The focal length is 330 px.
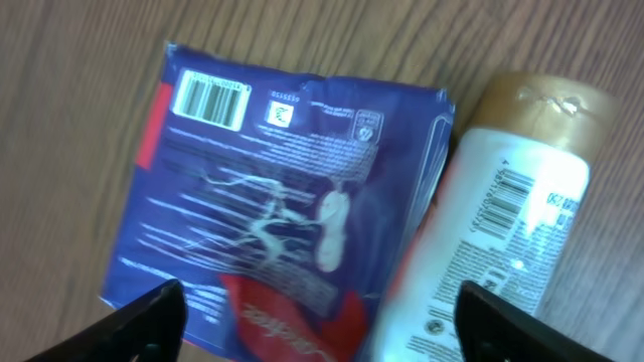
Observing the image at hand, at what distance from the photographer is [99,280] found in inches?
7.96

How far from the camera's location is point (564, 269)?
0.159m

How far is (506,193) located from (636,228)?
0.285 feet

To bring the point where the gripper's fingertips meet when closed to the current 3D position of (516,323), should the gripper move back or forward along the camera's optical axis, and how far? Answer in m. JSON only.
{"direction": "back", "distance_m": 0.028}

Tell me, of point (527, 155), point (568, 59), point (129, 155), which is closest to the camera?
point (527, 155)

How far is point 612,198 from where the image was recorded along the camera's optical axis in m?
0.155

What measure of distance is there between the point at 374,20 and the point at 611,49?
11.3 cm

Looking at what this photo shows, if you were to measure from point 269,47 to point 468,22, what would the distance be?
0.105 metres

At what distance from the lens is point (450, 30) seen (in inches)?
6.50

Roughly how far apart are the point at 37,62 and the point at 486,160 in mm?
266

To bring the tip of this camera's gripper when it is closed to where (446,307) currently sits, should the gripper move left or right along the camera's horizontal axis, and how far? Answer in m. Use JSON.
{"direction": "right", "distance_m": 0.051}

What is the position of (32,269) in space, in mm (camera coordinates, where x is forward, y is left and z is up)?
(210, 186, -59)

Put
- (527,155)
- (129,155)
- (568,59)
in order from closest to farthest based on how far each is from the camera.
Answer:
(527,155), (568,59), (129,155)

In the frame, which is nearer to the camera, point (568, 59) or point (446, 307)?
point (446, 307)

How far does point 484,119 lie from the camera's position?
0.437ft

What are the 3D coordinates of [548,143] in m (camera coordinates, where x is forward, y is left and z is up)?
(0.120, -0.085, 0.014)

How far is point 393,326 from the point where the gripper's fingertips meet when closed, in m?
0.059

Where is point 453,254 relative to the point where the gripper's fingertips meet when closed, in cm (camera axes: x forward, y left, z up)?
(3.3, -5.3, 0.5)

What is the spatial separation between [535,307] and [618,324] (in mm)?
66

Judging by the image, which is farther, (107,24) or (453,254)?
(107,24)

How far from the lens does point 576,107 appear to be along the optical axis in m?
0.119

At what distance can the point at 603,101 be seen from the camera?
0.125 metres

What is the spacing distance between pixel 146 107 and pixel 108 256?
0.314ft

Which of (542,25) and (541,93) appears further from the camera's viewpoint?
(542,25)

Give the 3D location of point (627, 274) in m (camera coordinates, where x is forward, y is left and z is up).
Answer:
(0.155, -0.147, -0.045)

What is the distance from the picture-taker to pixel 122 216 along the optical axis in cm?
19.6

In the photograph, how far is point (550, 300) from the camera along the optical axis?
16.0 cm
